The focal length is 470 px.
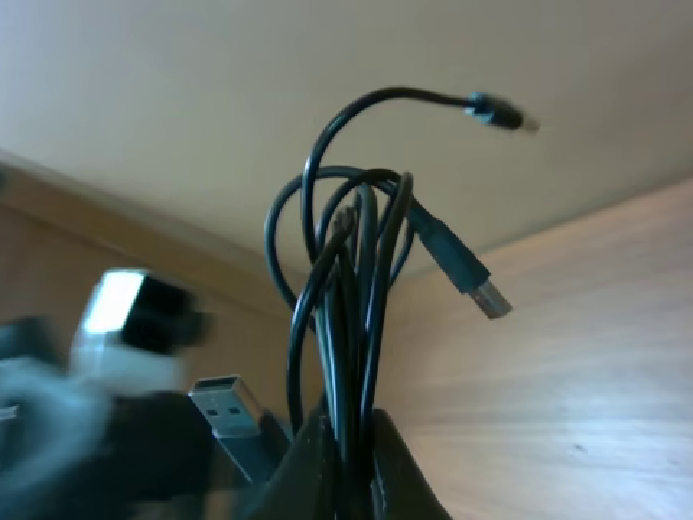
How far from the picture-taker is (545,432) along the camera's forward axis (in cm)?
48.6

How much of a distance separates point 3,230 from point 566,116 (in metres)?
0.894

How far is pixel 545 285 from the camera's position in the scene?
568 millimetres

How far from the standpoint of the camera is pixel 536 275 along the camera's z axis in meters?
0.588

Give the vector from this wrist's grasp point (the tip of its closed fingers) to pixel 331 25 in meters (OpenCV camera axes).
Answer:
(-0.014, -0.244, 0.322)

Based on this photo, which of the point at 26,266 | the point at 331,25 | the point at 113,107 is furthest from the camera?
the point at 26,266

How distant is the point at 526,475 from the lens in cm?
48.5

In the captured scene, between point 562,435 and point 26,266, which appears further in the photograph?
point 26,266

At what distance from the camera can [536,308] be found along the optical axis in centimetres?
56.6

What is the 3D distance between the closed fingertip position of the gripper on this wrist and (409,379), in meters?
0.679

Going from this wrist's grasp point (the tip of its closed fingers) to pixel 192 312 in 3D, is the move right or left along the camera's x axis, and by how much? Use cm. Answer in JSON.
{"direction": "left", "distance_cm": 9.2}

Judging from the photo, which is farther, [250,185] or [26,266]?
[26,266]

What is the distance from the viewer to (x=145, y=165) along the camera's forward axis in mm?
740

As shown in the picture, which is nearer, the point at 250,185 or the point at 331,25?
the point at 331,25

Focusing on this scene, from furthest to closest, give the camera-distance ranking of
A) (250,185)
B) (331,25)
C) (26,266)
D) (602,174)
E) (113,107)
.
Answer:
1. (26,266)
2. (250,185)
3. (113,107)
4. (602,174)
5. (331,25)

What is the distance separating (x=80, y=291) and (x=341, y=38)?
0.679 meters

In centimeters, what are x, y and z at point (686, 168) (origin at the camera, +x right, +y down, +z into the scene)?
(33.6, -9.1, 45.4)

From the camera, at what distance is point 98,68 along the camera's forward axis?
557mm

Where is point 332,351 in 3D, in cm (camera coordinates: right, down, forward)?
(-0.3, 1.8, 9.3)

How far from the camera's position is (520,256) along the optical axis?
62.9cm

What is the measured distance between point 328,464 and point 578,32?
0.402 meters

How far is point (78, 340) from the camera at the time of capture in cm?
82.5

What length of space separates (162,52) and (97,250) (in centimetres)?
49.0

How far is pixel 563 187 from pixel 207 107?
43.3 cm

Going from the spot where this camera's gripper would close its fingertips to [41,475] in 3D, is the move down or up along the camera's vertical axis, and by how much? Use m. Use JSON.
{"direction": "down", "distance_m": 0.041}

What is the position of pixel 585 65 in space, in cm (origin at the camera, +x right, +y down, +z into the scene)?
(19.9, -16.2, 38.5)

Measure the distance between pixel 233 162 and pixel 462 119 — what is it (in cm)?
34.0
